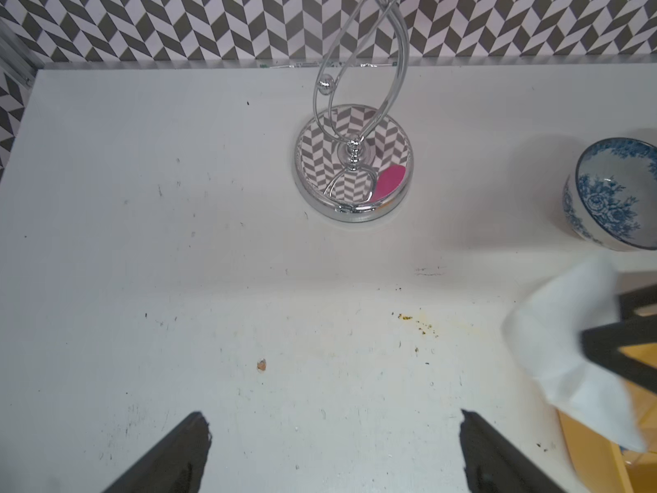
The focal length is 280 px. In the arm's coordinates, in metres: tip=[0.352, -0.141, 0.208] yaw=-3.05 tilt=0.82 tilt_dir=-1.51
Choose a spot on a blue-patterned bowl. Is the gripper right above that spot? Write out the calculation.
Blue-patterned bowl: at (627, 192)
Spot straight below the gripper: (308, 382)
Offset right in the picture ≈ 0.365 m
Offset up in the picture ≈ 0.188 m
Picture right, in the arm's axes = (cos(yaw), sin(yaw)) = (cos(-3.05), sin(-3.05)) = (-0.996, -0.091)
Picture up, in the arm's axes = (-sin(yaw), cos(yaw)) = (0.091, -0.996)
Move = offset right × picture right + offset up × picture up = 0.365 × (-0.996, -0.091) + 0.188 × (0.091, -0.996) = (-0.346, -0.220) m
Target = tip + move = (0.352, -0.141) + (-0.346, -0.220) = (0.006, -0.361) m
Distance to move = √((-0.346)² + (-0.220)²) = 0.410 m
Lined up (within 0.02 m)? 0.410 ≥ 0.02, so no
